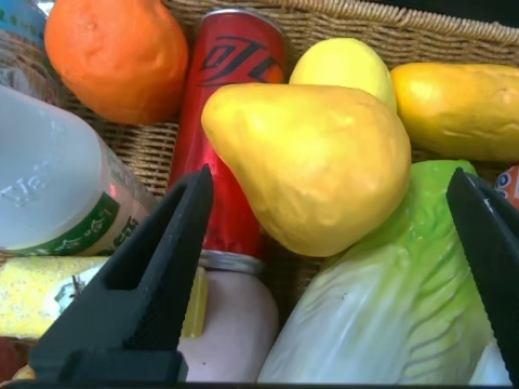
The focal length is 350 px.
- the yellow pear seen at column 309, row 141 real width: 2.6 in
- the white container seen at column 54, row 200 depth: 4.2 in
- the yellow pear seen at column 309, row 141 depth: 5.0 in
